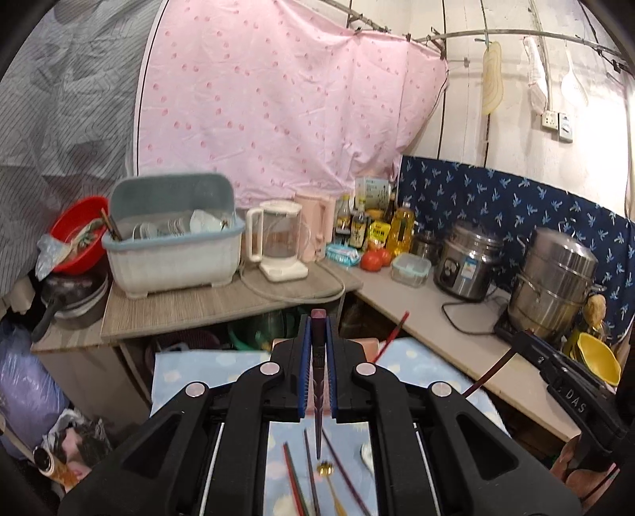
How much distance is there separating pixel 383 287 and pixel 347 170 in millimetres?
615

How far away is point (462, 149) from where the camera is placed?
1.032 metres

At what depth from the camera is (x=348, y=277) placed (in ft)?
2.769

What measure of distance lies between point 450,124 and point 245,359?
141.7cm

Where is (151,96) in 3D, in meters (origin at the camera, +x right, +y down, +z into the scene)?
(-0.533, -0.514, 0.512)

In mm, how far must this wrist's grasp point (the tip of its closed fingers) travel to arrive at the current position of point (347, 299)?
866

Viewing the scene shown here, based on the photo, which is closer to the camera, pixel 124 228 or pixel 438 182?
pixel 124 228

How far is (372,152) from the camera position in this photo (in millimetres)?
1136

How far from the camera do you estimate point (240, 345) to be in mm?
776

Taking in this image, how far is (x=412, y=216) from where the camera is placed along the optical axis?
1000mm

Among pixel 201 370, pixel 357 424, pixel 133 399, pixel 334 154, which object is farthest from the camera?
pixel 334 154

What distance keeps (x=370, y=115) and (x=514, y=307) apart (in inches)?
40.24

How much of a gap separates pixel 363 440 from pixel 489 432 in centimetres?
42.8

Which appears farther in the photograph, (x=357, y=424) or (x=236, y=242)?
(x=236, y=242)

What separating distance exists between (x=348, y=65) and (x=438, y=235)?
973 millimetres

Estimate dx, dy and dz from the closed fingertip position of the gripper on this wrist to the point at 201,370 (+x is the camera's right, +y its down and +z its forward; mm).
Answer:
(-257, 212, 325)

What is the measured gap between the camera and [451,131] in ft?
3.464

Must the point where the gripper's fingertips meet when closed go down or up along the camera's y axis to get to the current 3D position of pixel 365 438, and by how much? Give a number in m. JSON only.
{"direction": "down", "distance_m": 0.298}

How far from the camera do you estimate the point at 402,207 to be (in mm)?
1005

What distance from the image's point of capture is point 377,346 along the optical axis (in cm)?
41.8

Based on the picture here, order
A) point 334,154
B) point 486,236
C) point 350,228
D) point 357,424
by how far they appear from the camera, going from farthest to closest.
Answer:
point 350,228 → point 334,154 → point 486,236 → point 357,424

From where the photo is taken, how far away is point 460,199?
1.015 meters

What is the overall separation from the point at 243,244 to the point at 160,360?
1.444ft

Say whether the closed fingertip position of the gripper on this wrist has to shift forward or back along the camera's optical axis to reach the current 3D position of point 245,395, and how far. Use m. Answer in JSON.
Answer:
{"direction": "back", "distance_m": 0.073}

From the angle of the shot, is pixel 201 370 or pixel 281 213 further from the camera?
pixel 281 213

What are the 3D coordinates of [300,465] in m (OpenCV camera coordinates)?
(-0.030, 0.342, 0.295)

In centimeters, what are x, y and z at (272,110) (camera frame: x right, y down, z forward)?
(-16.8, -54.2, 77.5)
